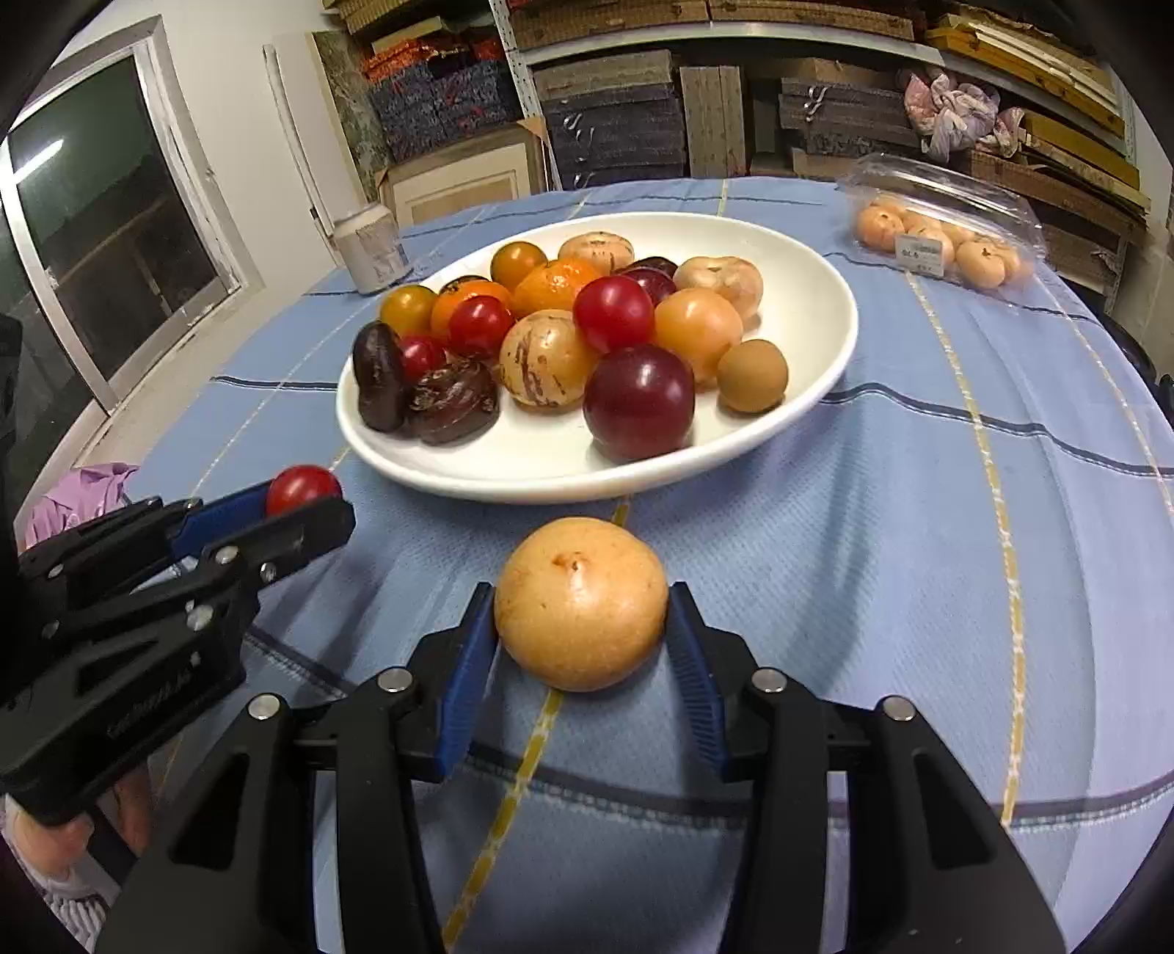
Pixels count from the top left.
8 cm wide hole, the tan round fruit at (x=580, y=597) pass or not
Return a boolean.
True

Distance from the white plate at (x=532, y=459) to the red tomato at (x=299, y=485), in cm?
Around 8.7 cm.

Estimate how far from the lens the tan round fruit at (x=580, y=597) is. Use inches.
3.9 in.

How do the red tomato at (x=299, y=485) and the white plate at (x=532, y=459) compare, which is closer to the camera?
The red tomato, I think.

